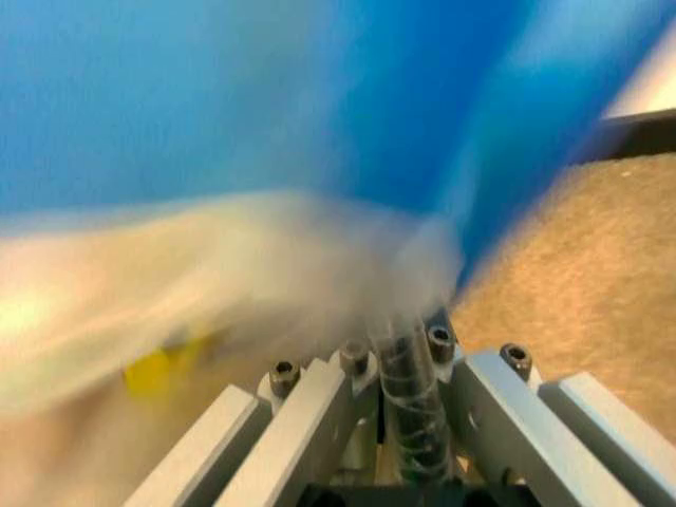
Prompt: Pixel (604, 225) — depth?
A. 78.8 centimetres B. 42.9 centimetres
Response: B

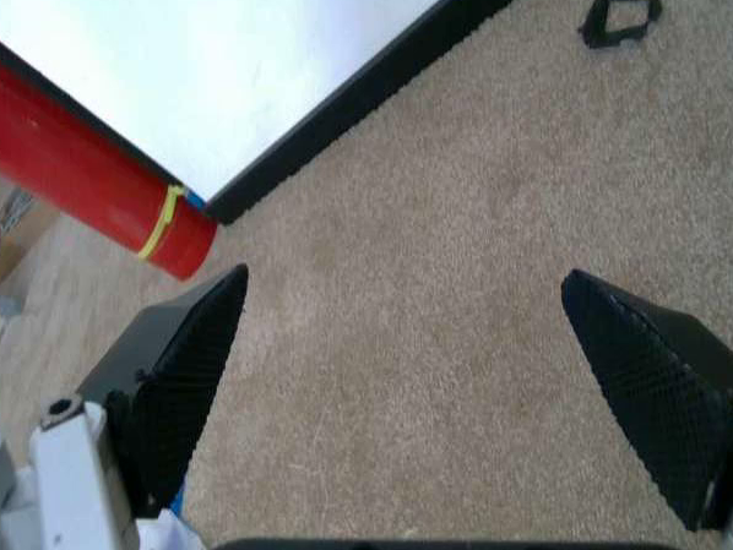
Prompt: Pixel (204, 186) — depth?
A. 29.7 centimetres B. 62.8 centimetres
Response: B

